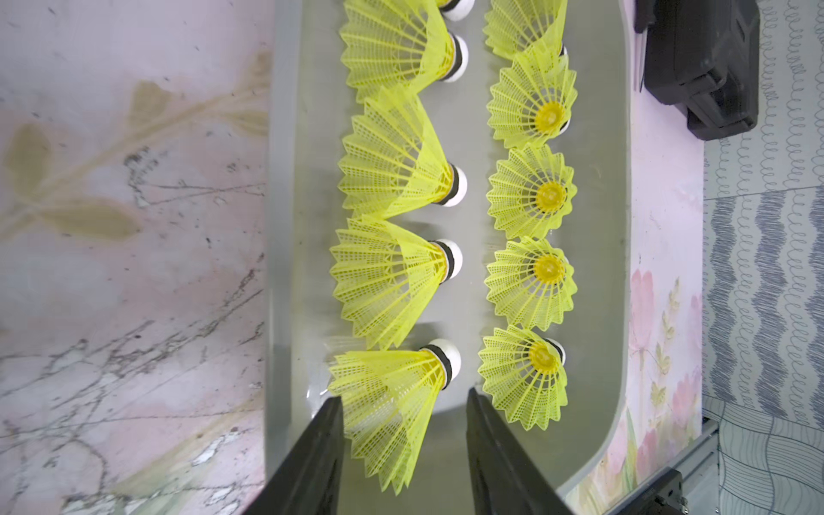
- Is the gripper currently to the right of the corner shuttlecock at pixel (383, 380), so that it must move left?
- yes
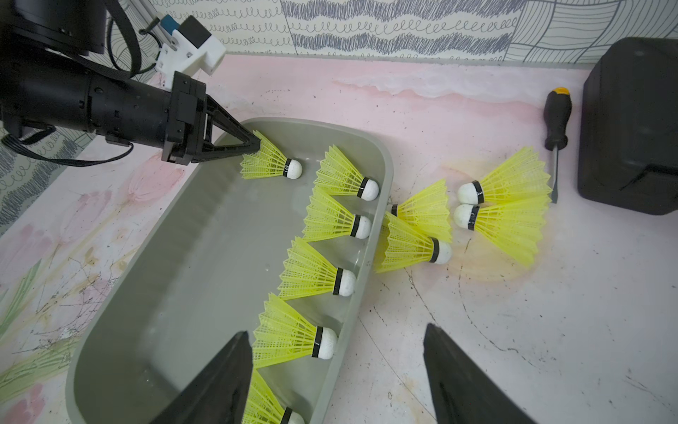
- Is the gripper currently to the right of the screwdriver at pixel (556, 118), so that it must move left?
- no
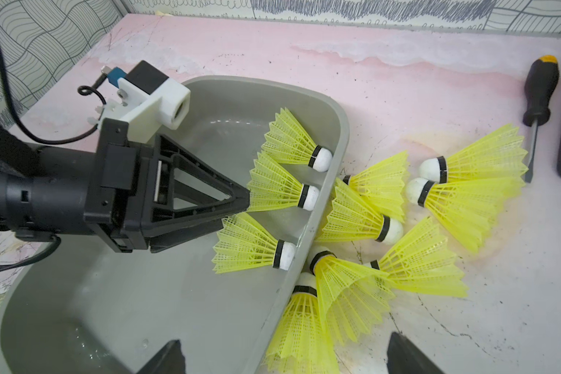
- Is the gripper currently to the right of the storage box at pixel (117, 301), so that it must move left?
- yes
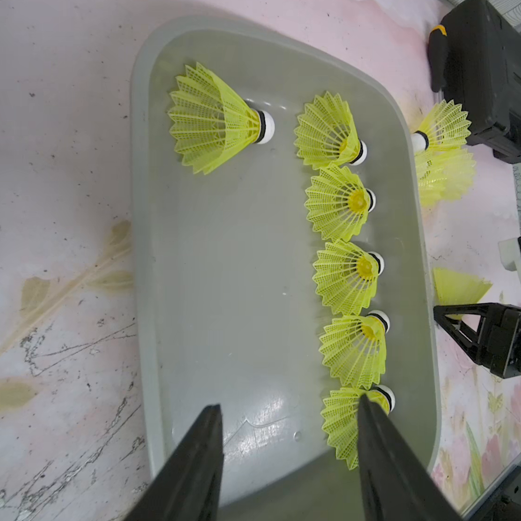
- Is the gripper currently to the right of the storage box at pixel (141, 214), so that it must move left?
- yes
